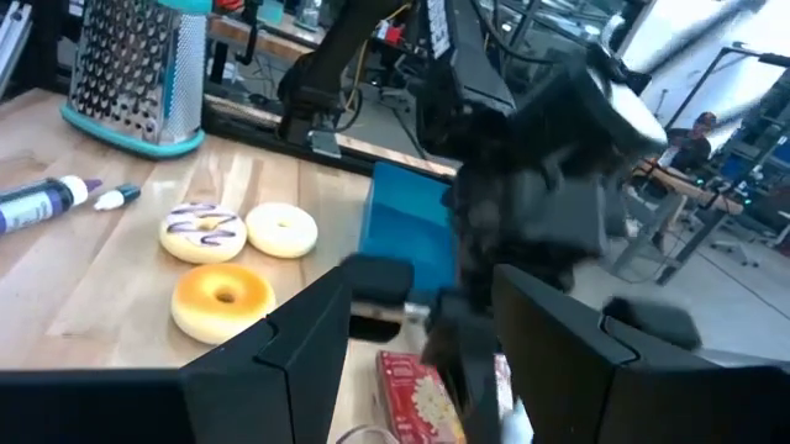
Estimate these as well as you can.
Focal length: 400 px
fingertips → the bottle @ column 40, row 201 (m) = 0.396
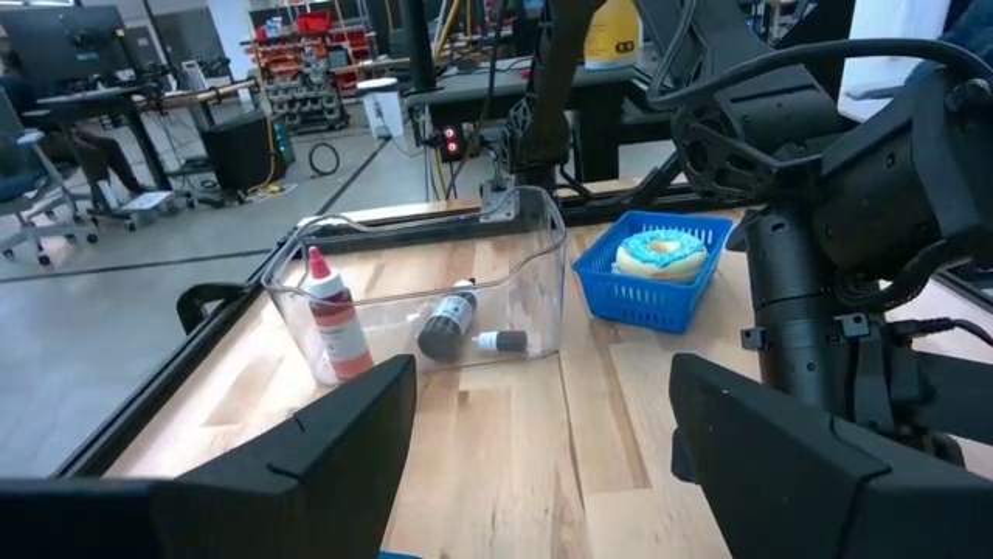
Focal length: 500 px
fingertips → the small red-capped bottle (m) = 0.335
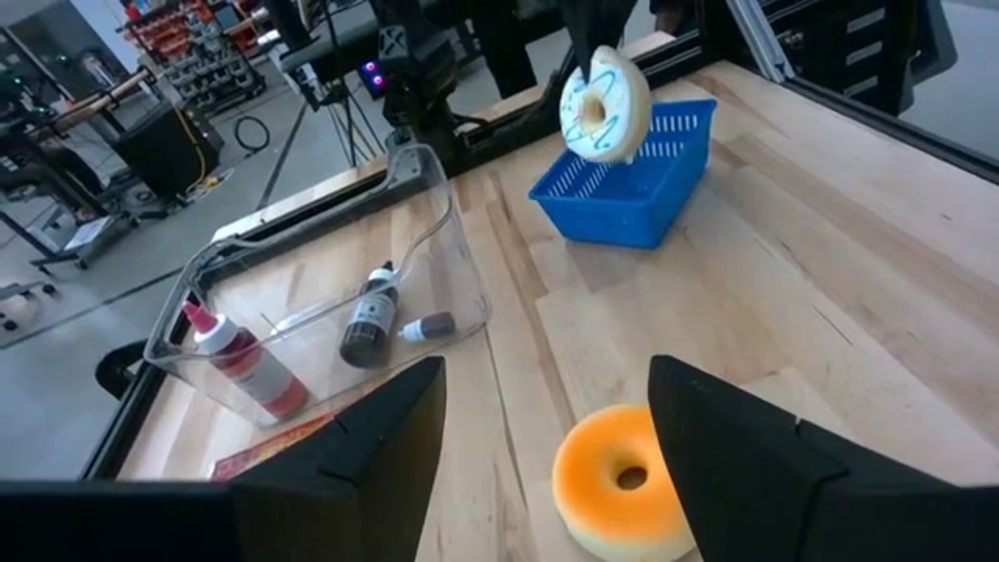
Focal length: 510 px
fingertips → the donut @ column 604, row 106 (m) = 0.310
